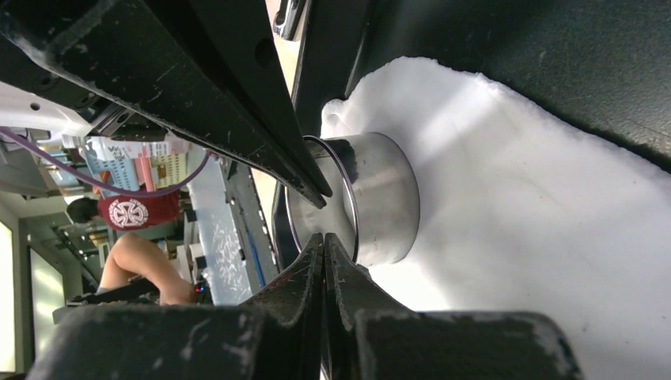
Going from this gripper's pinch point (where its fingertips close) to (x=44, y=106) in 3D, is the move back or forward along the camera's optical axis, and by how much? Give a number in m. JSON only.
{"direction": "forward", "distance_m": 0.175}

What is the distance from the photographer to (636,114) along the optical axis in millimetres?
78

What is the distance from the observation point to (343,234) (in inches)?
7.95

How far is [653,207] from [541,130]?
0.104 feet

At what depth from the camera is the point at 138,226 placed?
10.179 ft

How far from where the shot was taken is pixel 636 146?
3.11 inches

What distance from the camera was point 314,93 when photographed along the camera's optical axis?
0.185 metres

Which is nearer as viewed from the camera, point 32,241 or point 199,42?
point 199,42

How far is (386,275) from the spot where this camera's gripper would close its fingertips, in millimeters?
43

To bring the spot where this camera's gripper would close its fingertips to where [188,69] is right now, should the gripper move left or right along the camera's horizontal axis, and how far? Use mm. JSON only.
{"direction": "left", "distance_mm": 33}

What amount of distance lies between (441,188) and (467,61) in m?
0.047

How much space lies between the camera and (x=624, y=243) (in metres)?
0.077

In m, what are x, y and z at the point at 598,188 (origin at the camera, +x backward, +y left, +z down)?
(-0.081, -0.063, -0.001)

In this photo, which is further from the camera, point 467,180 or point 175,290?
point 175,290

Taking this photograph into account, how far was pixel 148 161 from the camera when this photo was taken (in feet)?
2.552

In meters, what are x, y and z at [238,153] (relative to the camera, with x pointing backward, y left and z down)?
(-0.116, 0.033, -0.013)

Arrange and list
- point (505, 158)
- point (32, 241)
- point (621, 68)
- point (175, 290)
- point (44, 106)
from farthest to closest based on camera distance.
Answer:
point (32, 241) > point (175, 290) > point (44, 106) > point (505, 158) > point (621, 68)

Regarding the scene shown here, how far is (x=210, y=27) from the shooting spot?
0.084 metres

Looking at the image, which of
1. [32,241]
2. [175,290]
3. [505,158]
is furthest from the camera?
[32,241]

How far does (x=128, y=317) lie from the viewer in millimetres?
33

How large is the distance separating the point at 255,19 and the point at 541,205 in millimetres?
95

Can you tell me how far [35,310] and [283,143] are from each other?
5.197 m

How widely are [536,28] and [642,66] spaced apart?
0.029 meters

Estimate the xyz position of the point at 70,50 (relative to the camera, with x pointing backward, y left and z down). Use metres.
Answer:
(-0.063, 0.049, -0.026)

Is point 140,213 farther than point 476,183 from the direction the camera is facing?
Yes

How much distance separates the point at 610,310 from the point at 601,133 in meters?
0.043

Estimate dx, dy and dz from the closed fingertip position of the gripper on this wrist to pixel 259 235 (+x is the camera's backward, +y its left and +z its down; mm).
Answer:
(-239, 83, 28)
